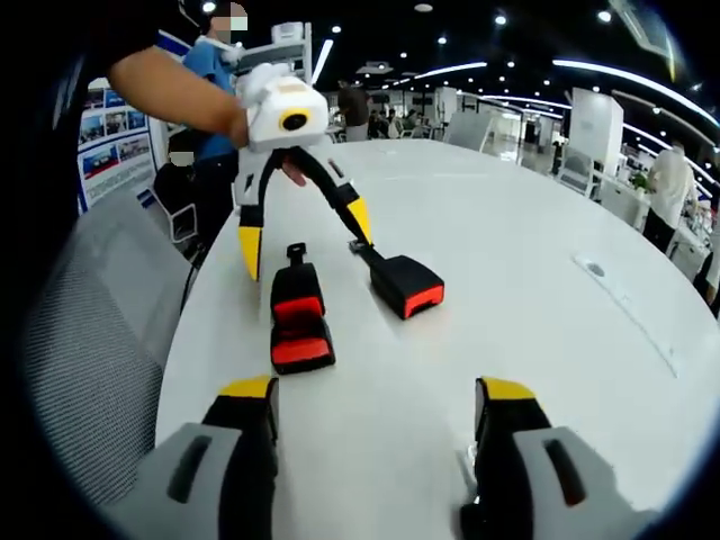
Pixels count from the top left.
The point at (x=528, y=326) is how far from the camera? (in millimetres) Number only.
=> 202
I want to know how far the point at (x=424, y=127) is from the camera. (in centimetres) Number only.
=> 470.3
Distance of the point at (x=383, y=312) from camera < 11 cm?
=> no
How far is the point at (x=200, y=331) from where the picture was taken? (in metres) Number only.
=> 0.214
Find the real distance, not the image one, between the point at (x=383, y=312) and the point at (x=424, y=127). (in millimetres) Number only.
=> 5829
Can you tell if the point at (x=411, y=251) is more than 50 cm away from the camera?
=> no
